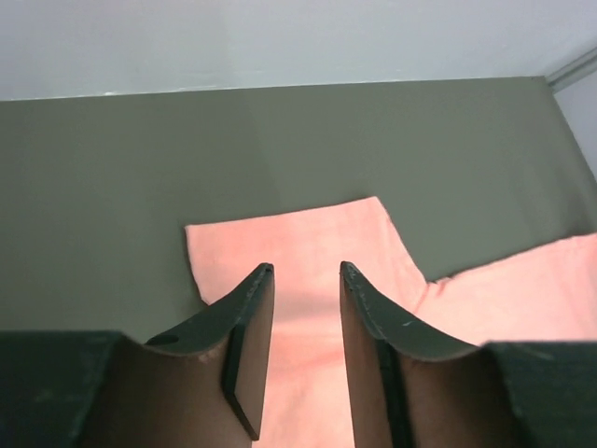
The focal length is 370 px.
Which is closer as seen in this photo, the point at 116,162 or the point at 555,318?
the point at 116,162

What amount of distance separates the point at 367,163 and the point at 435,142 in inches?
4.52

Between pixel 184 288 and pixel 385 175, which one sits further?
pixel 385 175

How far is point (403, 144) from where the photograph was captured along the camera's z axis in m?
0.384

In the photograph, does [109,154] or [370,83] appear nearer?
[109,154]

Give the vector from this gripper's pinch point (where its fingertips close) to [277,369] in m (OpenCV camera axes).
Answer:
(-0.018, 0.079, 0.098)

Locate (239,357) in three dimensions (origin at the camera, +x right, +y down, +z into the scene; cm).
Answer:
(-1.3, 2.8, 7.6)

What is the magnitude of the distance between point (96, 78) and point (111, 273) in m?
0.124

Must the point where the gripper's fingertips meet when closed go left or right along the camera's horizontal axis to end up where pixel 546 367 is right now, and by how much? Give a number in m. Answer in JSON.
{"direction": "right", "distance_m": 0.021}

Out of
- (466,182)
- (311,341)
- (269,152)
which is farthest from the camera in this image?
(466,182)

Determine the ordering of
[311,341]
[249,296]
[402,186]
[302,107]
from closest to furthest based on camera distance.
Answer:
[249,296] → [311,341] → [302,107] → [402,186]

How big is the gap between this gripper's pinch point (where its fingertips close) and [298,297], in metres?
0.124

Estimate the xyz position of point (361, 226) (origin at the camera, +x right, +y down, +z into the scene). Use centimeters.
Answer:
(5.0, 0.1, 31.7)

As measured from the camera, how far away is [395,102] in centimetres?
40.0

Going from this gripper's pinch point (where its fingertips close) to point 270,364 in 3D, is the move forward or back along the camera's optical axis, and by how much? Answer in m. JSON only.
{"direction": "forward", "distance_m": 0.096}

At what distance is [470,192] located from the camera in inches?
16.51

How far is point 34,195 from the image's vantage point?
8.11 inches

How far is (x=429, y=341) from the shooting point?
75 mm

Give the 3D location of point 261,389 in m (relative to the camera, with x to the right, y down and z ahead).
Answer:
(-0.013, 0.051, 0.112)

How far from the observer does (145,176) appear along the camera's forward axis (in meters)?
0.240

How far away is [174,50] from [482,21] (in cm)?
29.6

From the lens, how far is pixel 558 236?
1.622 feet

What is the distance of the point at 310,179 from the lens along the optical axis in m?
0.308

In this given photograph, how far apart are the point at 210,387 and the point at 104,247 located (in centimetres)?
19.2

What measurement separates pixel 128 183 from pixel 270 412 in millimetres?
175

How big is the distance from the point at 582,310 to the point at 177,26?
553 millimetres

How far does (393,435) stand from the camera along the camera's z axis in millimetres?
63
